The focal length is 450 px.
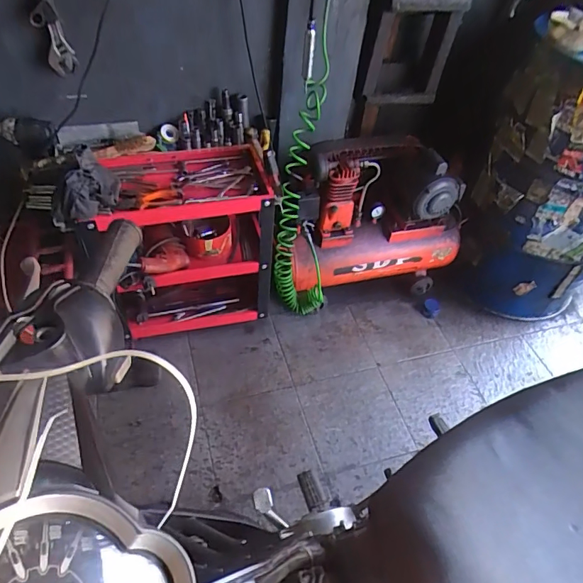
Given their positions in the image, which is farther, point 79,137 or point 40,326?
point 79,137

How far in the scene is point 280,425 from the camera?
1345mm

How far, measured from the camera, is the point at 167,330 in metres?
1.47

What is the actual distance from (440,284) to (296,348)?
59.6cm

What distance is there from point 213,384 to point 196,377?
0.06 m

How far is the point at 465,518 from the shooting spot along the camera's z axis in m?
0.52

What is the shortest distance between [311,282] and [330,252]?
12.0 centimetres

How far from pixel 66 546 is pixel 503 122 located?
4.942 feet

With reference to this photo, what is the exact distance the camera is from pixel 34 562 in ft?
0.75

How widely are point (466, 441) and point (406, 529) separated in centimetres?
14.1

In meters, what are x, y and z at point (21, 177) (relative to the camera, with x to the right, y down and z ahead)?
(-0.733, -0.309, 1.233)

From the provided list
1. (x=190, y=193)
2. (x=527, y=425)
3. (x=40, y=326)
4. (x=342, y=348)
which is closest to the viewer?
(x=40, y=326)

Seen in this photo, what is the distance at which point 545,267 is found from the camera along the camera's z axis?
4.884 feet

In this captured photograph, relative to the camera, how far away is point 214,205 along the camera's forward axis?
1.18m

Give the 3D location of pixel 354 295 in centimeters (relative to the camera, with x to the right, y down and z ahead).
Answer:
(23.4, 1.4, 167.5)

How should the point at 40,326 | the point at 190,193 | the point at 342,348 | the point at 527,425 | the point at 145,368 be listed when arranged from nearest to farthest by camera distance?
the point at 40,326 → the point at 527,425 → the point at 190,193 → the point at 145,368 → the point at 342,348

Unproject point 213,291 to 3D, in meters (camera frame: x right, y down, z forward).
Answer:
(-0.256, 0.001, 1.498)

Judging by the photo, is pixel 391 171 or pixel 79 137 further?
pixel 391 171

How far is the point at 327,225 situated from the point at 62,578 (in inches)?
49.15

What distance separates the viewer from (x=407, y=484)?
22.49 inches

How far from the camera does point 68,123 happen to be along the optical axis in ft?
4.00

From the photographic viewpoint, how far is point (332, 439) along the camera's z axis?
52.26 inches

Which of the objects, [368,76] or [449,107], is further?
[449,107]
